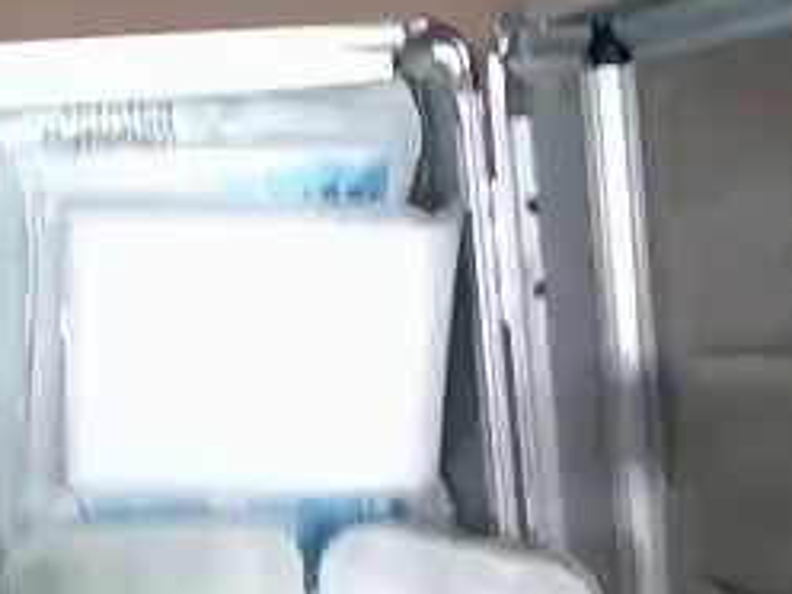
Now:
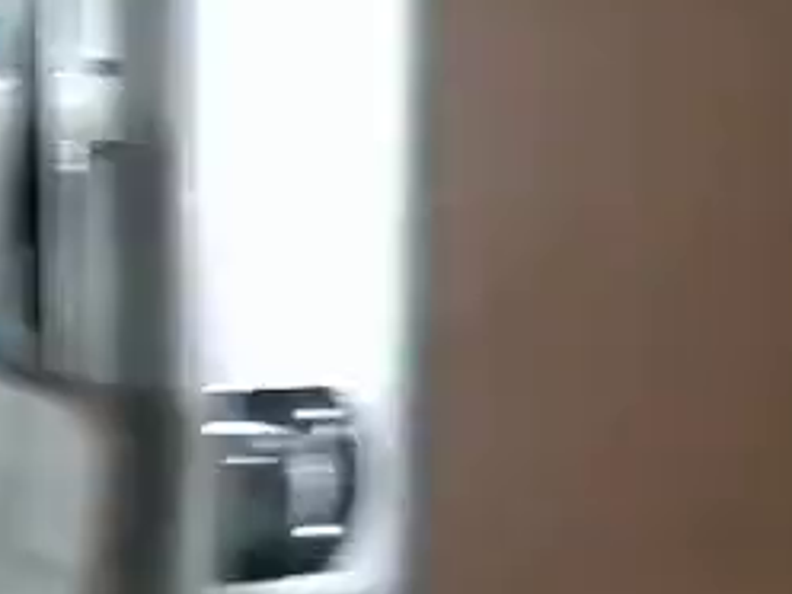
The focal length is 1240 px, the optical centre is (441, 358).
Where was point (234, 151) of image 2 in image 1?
out of view
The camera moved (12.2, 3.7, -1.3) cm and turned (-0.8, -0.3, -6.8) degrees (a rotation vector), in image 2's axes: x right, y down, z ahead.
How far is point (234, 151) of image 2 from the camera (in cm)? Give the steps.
Match in image 1: out of view, so can't triangulate
Estimated depth ≈ 19.2 cm
